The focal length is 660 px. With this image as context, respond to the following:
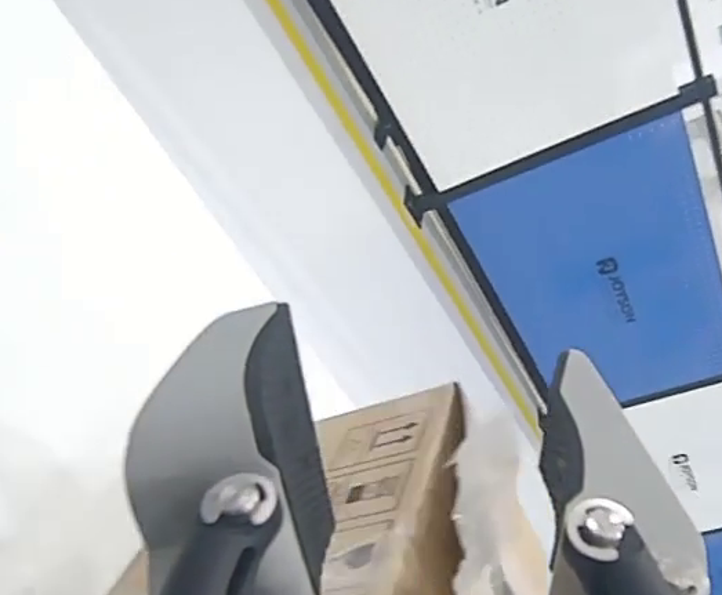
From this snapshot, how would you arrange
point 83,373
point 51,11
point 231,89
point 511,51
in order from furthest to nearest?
point 511,51 → point 231,89 → point 51,11 → point 83,373

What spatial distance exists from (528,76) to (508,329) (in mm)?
1209

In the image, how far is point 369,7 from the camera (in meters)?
2.25

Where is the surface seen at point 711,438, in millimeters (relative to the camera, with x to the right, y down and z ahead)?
(1920, 764, 3380)

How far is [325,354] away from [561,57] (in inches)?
51.91

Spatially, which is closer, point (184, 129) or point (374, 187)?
point (184, 129)

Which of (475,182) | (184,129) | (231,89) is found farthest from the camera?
(475,182)

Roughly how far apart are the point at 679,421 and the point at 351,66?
2.45m

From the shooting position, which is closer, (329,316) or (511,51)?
(329,316)

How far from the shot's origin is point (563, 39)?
2.21 metres

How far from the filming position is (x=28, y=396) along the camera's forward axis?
1.021ft

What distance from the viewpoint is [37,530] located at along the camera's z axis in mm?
291

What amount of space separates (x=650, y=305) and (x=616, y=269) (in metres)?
0.28

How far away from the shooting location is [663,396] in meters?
3.24

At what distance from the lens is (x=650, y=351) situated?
3.06 m

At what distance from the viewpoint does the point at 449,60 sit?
2.31 m

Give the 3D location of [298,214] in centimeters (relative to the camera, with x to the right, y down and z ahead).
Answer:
(-16.7, -22.8, 188.8)

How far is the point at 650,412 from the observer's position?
10.899ft

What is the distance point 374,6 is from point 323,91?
0.32 meters

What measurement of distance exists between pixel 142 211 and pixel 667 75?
7.430 feet

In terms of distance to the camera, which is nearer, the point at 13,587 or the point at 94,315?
the point at 13,587

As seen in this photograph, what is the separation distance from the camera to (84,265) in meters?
0.37

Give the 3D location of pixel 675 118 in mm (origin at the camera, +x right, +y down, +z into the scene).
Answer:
(1121, -644, 2315)
